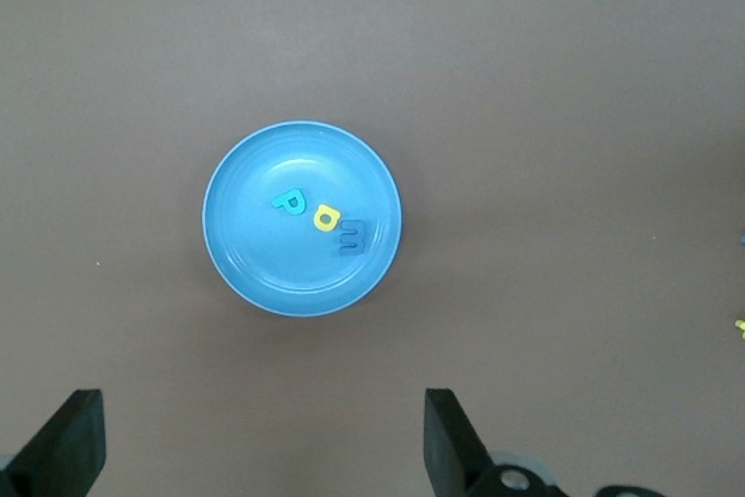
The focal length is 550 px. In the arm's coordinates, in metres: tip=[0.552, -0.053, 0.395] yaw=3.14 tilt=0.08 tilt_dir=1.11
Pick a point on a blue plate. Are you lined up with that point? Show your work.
Blue plate: pixel (300, 209)
Where the gripper would land: (304, 194)
Error right in the image ≈ -0.004 m
Error up in the image ≈ -0.016 m
Image right, in the arm's axes = (cos(yaw), sin(yaw)) = (cos(3.14), sin(3.14)) = (-1.000, 0.002)
Image up, in the arm's axes = (-sin(yaw), cos(yaw)) = (-0.002, -1.000)
Move = error right × image right + error up × image up = -0.004 × (-1.000, 0.002) + (-0.016) × (-0.002, -1.000) = (0.004, 0.016) m
Goal = tip + move = (0.552, -0.053) + (0.004, 0.016) = (0.556, -0.037) m
Distance to move = √(0.004² + 0.016²) = 0.016 m
Lined up (within 0.02 m)? 0.016 < 0.02, so yes
